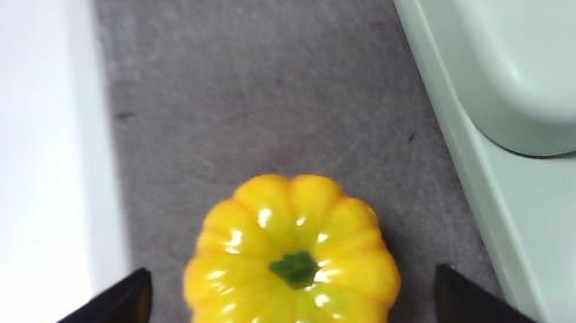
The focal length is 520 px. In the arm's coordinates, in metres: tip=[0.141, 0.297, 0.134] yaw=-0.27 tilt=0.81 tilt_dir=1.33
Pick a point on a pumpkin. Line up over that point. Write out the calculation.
Pumpkin: at (291, 279)
Spot straight below the gripper: (298, 320)
Error right in the image ≈ -0.003 m
Error up in the image ≈ 0.014 m
Image right, in the arm's axes = (cos(yaw), sin(yaw)) = (cos(-0.27), sin(-0.27)) = (0.964, -0.267)
Image up, in the arm's axes = (-sin(yaw), cos(yaw)) = (0.267, 0.964)
Move = error right × image right + error up × image up = -0.003 × (0.964, -0.267) + 0.014 × (0.267, 0.964) = (0.001, 0.014) m
Target = tip + move = (0.141, 0.297) + (0.001, 0.014) = (0.142, 0.311) m
Length of the move = √(0.001² + 0.014²) = 0.014 m
Lined up before moving (within 0.02 m)? 0.014 < 0.02, so yes
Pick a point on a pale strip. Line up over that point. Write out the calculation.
Pale strip: at (5, 173)
Spot straight below the gripper: (298, 320)
Error right in the image ≈ -0.141 m
Error up in the image ≈ 0.074 m
Image right, in the arm's axes = (cos(yaw), sin(yaw)) = (cos(-0.27), sin(-0.27)) = (0.964, -0.267)
Image up, in the arm's axes = (-sin(yaw), cos(yaw)) = (0.267, 0.964)
Move = error right × image right + error up × image up = -0.141 × (0.964, -0.267) + 0.074 × (0.267, 0.964) = (-0.116, 0.109) m
Target = tip + move = (0.141, 0.297) + (-0.116, 0.109) = (0.025, 0.406) m
Length of the move = √((-0.116)² + 0.109²) = 0.159 m
Lined up before moving (within 0.02 m)? 0.159 ≥ 0.02, so no
